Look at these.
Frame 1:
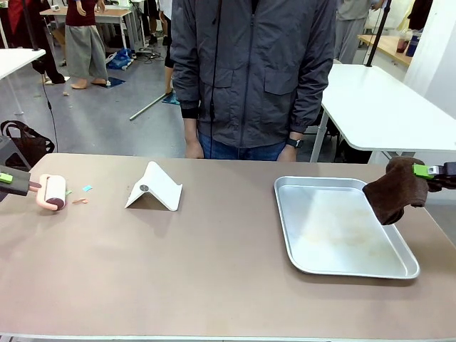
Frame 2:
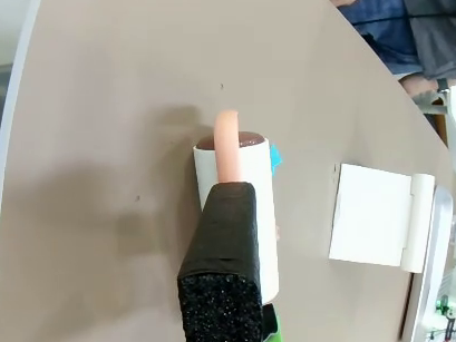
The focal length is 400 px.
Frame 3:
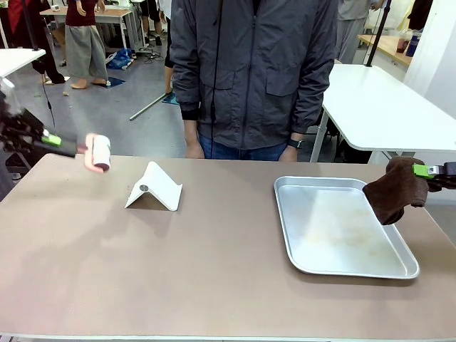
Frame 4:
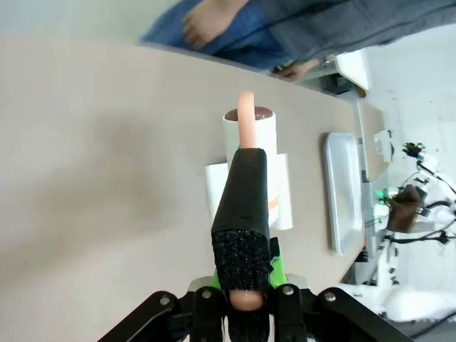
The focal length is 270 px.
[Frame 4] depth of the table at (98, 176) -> Roughly 27.0cm.
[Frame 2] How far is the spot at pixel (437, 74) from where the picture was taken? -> Roughly 70.8cm.
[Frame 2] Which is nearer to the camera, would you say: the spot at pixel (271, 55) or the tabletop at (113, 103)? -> The tabletop at (113, 103).
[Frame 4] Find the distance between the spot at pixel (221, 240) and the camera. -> Roughly 9.4cm.
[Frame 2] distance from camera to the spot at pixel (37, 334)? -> Roughly 17.4cm.
